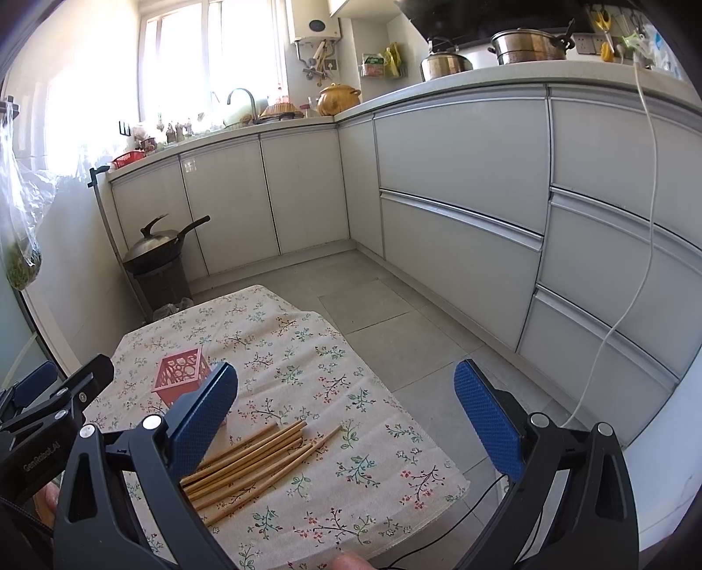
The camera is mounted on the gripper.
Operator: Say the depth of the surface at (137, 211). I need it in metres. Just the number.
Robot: 0.995
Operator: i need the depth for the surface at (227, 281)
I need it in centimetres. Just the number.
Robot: 136.7
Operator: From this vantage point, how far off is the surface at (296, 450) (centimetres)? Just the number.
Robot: 30.6
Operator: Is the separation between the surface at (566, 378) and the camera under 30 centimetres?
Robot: no
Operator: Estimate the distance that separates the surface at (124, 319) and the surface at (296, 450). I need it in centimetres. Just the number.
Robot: 108.5
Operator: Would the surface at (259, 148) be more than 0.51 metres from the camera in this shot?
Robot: yes
